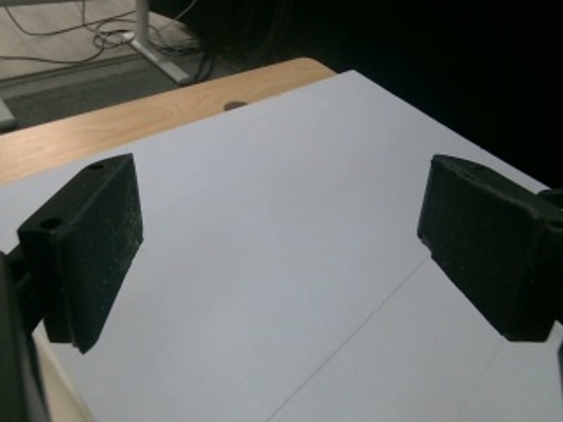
- depth at point <296, 308>: 13 inches
- distant one of point <69, 36>, point <289, 240>: point <69, 36>
- point <380, 248> → point <2, 145> length: 16 inches
- farther from viewpoint point <2, 145> vs point <190, 264>: point <2, 145>
- viewer distance to point <380, 248>: 15 inches
- depth reading for point <382, 327>: 13 inches
